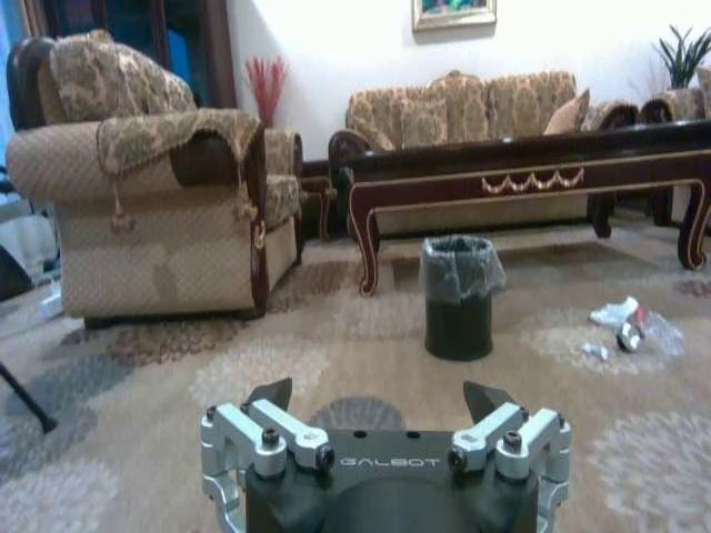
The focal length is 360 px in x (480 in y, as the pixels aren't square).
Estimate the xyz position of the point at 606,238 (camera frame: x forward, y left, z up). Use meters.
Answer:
(2.303, -1.580, 0.138)

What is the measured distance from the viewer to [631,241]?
7.099 feet

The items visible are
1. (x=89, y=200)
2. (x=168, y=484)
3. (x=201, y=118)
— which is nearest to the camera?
(x=168, y=484)

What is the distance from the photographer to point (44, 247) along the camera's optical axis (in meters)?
3.12

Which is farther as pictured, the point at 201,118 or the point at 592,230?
the point at 592,230

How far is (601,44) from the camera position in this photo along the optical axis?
335.1 centimetres

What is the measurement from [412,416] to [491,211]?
2.11 m

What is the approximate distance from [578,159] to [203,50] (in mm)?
3049

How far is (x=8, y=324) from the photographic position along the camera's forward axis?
1782 millimetres

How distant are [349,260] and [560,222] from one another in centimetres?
166.5

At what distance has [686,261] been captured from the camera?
1647 mm

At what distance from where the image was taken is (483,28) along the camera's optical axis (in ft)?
11.13

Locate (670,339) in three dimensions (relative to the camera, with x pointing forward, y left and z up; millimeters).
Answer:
(1120, -972, -172)

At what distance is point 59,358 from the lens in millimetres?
1387

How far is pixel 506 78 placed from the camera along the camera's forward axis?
3.22m

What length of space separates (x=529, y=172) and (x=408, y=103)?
1752mm

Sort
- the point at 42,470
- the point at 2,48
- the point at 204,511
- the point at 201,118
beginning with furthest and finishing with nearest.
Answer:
the point at 2,48, the point at 201,118, the point at 42,470, the point at 204,511

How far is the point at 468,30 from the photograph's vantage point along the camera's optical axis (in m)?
3.40

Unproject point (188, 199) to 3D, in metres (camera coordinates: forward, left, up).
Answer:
(1.505, 0.723, 0.213)

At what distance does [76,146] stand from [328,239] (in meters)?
1.82

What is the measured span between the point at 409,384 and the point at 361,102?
262.0 centimetres

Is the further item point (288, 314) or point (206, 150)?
point (288, 314)

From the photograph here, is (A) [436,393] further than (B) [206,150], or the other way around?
(B) [206,150]
